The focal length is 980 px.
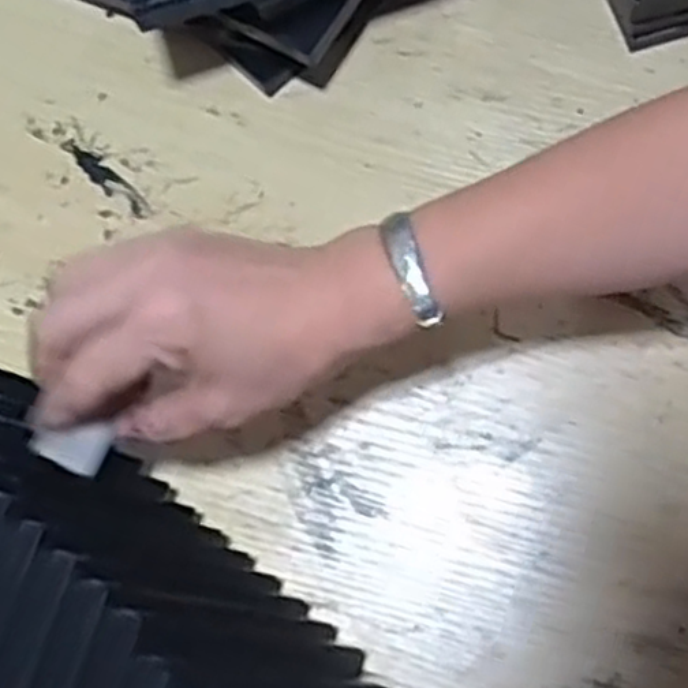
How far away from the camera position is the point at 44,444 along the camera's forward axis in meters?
0.42

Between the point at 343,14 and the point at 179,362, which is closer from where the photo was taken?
the point at 179,362

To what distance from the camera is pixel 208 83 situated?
1.797 ft

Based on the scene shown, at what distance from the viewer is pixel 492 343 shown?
49.5 centimetres

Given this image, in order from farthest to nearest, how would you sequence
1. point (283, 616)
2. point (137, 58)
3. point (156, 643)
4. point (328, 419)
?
point (137, 58) > point (328, 419) > point (283, 616) > point (156, 643)

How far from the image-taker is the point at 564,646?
0.46 metres

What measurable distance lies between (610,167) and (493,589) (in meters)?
0.21

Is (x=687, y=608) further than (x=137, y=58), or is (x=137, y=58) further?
(x=137, y=58)

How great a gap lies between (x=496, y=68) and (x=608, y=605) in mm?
284

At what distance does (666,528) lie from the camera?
46.4 cm

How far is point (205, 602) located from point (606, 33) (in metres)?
0.35

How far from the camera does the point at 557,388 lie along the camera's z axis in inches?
19.04

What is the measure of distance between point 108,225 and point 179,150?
5.3cm

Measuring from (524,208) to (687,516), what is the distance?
186 millimetres

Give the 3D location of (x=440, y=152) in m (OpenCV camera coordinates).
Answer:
(0.052, -0.104, 0.524)

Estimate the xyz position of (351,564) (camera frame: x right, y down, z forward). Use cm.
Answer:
(0.6, 10.0, 48.0)

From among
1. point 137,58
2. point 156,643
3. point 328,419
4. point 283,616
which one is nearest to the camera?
point 156,643

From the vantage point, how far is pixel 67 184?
54.3 cm

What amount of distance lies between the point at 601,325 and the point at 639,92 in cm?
13.8

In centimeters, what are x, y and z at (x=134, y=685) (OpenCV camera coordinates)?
(-6.7, 11.2, 36.6)

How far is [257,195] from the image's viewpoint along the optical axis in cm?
52.9

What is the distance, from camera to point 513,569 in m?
0.47
